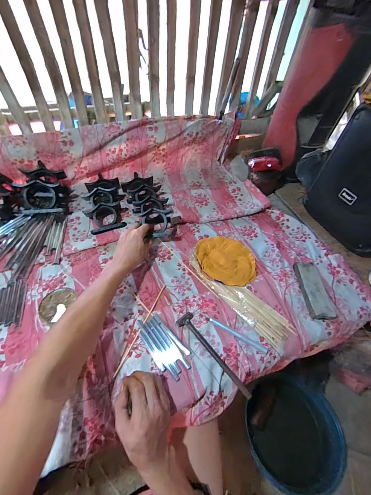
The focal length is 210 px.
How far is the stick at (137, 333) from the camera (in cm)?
46.2
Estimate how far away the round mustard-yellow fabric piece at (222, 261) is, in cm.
57.8
